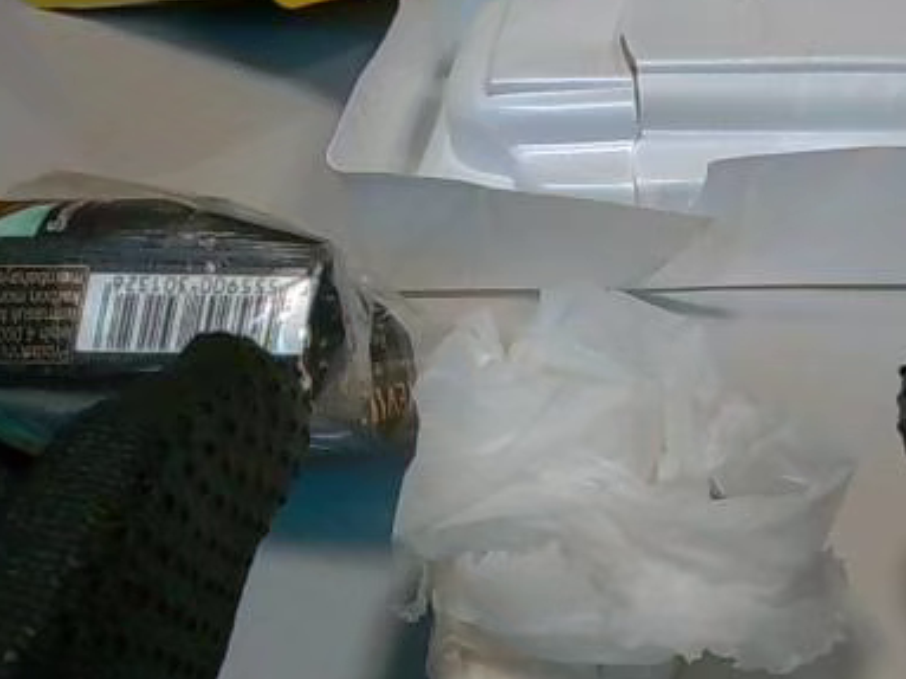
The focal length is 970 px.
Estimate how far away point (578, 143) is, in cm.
18.4
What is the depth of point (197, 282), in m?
0.128
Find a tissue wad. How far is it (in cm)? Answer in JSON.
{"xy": [611, 554], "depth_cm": 10.6}
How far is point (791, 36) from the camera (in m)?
0.185
